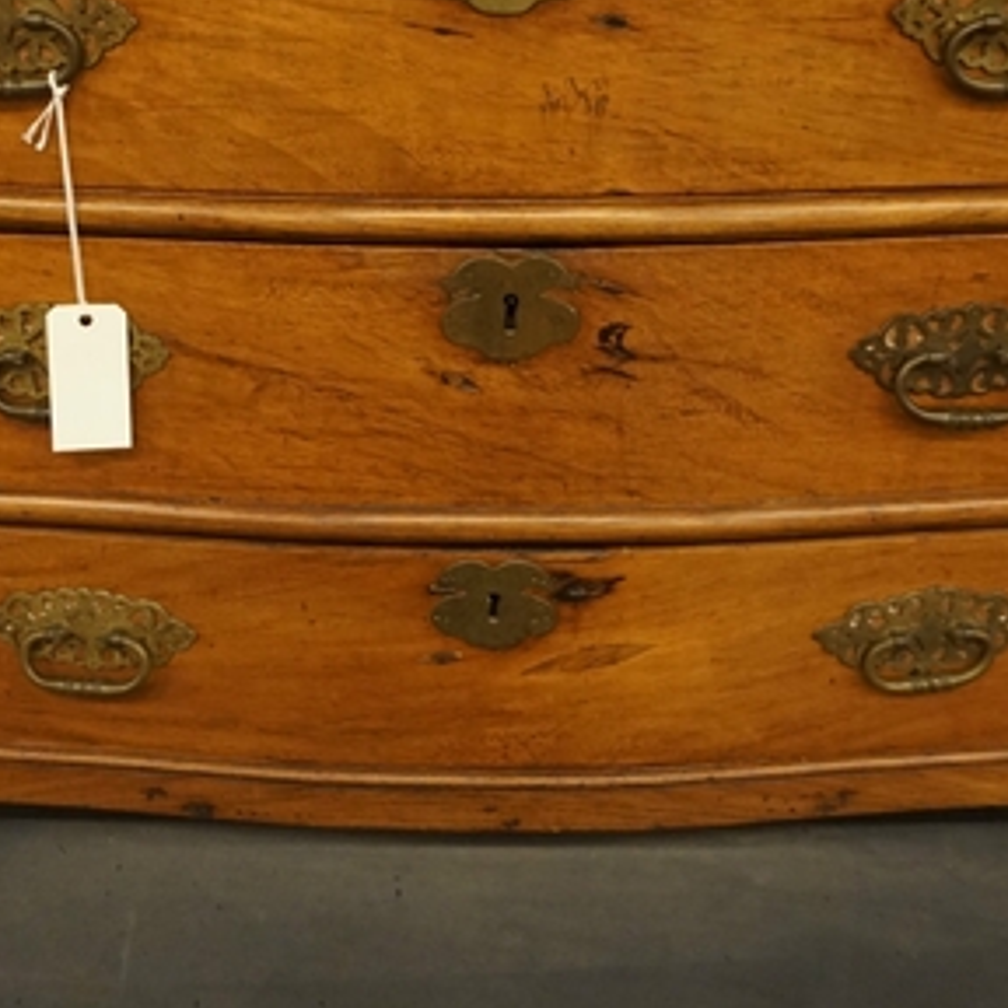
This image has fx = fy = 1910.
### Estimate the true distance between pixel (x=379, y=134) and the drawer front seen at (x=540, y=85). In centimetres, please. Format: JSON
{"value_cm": 9.1}

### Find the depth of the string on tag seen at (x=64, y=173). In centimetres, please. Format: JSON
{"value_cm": 103.9}

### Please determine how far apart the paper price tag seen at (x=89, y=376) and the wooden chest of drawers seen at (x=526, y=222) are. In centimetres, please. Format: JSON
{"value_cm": 26.5}

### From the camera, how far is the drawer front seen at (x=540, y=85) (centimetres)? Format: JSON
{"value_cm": 101.5}

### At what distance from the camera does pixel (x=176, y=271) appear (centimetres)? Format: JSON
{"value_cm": 107.2}

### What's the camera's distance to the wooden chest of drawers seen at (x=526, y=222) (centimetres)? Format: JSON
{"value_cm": 104.6}

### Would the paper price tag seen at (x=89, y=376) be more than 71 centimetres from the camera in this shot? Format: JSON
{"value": true}

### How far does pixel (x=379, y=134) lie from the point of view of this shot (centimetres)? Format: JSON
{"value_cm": 102.9}

